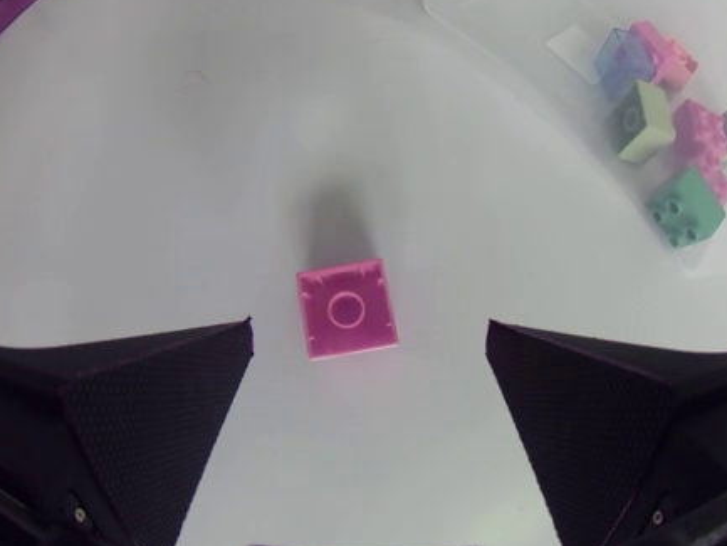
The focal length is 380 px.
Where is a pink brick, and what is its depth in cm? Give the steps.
Position in the image: (346, 311)
Edge pixels: (303, 317), (389, 301)
Apparent span = √((389 - 303)² + (317 - 301)²) = 87 px
True span ≈ 3.1 cm
Depth = focal length · true span / apparent span = 380 · 3.1 / 87 = 13.5 cm
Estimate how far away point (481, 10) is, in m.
0.204
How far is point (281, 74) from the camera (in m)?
0.188
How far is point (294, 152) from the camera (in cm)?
17.4
